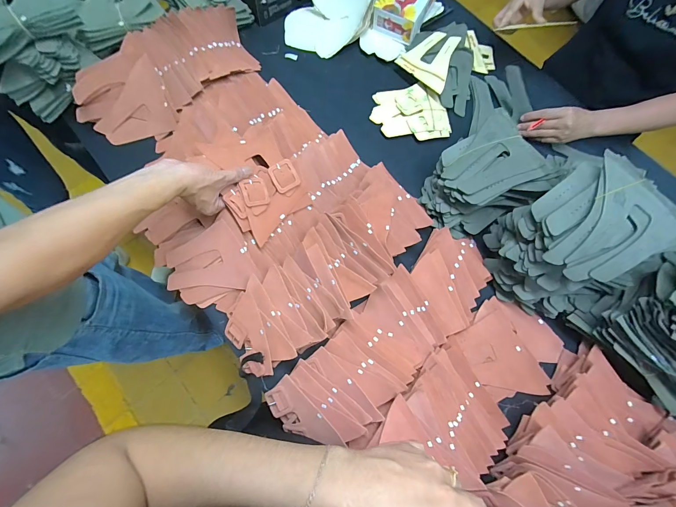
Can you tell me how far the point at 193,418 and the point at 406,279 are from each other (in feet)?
3.47

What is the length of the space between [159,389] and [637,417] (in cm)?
145.1

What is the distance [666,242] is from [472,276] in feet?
0.86

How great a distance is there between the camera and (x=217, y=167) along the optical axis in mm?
576

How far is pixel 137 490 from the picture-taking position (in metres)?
0.23

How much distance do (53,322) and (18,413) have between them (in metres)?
1.24

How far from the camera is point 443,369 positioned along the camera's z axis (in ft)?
1.80

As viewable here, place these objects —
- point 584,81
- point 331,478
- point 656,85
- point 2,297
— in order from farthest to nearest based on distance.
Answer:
point 584,81
point 656,85
point 2,297
point 331,478

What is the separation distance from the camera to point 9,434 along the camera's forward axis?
3.946 feet

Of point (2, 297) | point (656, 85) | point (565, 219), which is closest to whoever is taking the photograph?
point (2, 297)

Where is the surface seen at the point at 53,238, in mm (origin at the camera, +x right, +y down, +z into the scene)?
(-298, -15, 330)

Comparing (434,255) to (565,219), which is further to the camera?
(434,255)

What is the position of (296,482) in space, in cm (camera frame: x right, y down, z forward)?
(-3.3, 17.8, 24.4)

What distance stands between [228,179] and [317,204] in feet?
0.57

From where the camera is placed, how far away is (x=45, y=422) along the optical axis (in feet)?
4.04

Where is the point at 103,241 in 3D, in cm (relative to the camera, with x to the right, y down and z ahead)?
(-28.8, -1.4, 38.7)

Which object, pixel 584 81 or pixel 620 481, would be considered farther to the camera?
pixel 584 81

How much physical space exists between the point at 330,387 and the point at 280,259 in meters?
0.24

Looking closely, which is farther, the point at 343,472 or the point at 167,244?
the point at 167,244

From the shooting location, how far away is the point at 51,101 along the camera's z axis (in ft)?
2.08

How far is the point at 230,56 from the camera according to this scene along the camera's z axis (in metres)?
0.73

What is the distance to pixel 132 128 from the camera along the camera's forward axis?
27.67 inches

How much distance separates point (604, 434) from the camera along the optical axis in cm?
49.5
